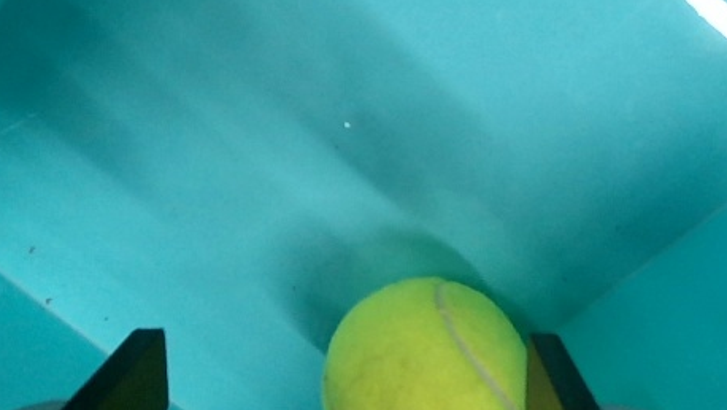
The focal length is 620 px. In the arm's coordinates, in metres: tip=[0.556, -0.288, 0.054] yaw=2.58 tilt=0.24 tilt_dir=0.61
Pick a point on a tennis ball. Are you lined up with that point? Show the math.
Tennis ball: pixel (426, 388)
Spot straight below the gripper: (374, 247)
Gap right in the picture ≈ 0.019 m
Gap up in the picture ≈ -0.020 m
Picture right, in the arm's axes = (cos(yaw), sin(yaw)) = (cos(2.58), sin(2.58)) = (-0.846, 0.533)
Picture up, in the arm's axes = (-sin(yaw), cos(yaw)) = (-0.533, -0.846)
Move = gap right × picture right + gap up × picture up = 0.019 × (-0.846, 0.533) + (-0.020) × (-0.533, -0.846) = (-0.005, 0.027) m
Target = tip + move = (0.556, -0.288) + (-0.005, 0.027) = (0.551, -0.261) m
Distance to move = √((-0.005)² + 0.027²) = 0.027 m
Lined up (within 0.02 m)? 0.027 ≥ 0.02, so no
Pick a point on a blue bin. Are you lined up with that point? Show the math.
Blue bin: pixel (357, 10)
Spot straight below the gripper: (374, 247)
Gap right in the picture ≈ -0.003 m
Gap up in the picture ≈ 0.081 m
Picture right, in the arm's axes = (cos(yaw), sin(yaw)) = (cos(2.58), sin(2.58)) = (-0.846, 0.533)
Picture up, in the arm's axes = (-sin(yaw), cos(yaw)) = (-0.533, -0.846)
Move = gap right × picture right + gap up × picture up = -0.003 × (-0.846, 0.533) + 0.081 × (-0.533, -0.846) = (-0.041, -0.070) m
Target = tip + move = (0.556, -0.288) + (-0.041, -0.070) = (0.515, -0.358) m
Distance to move = √((-0.041)² + (-0.070)²) = 0.081 m
Lined up (within 0.02 m)? 0.081 ≥ 0.02, so no
